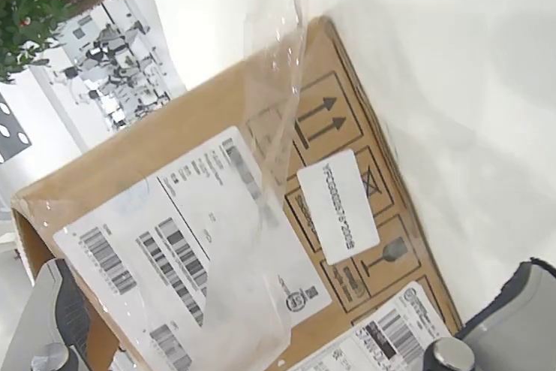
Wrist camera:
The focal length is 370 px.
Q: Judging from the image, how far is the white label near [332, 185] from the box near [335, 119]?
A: 3.5 cm
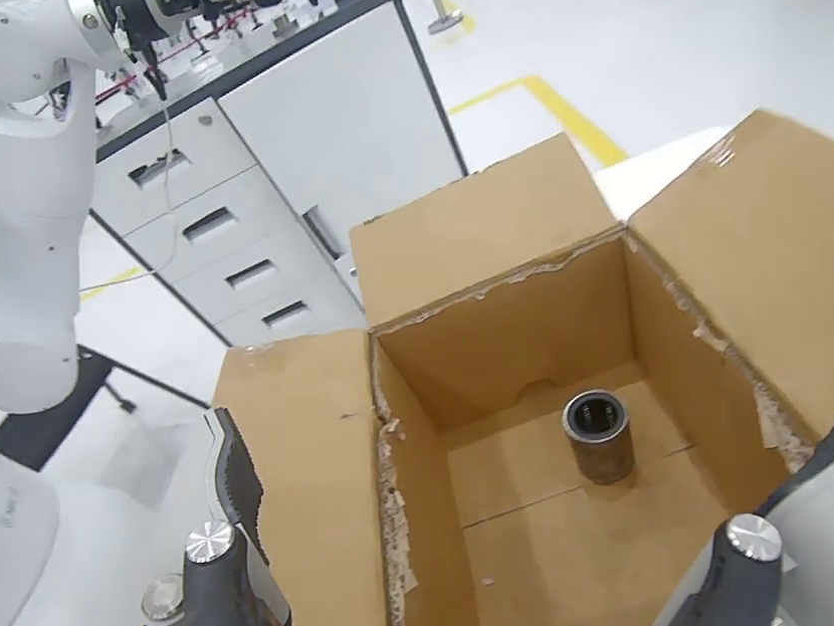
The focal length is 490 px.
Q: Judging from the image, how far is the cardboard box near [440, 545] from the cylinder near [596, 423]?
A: 16.1 cm
